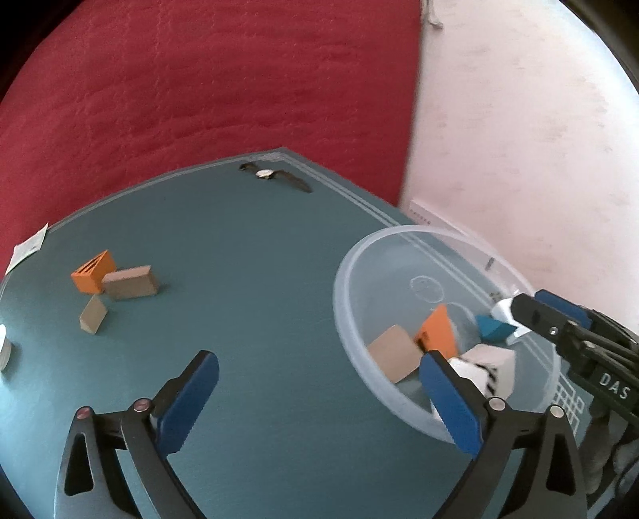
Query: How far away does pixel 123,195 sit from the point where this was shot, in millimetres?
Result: roughly 365 millimetres
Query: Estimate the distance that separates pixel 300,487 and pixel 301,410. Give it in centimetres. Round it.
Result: roughly 5 centimetres
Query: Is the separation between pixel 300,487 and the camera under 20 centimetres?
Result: yes
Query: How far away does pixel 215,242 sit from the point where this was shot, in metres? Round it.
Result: roughly 0.26 metres
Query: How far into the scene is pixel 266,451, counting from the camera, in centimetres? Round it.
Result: roughly 12 centimetres
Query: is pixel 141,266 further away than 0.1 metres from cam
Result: yes
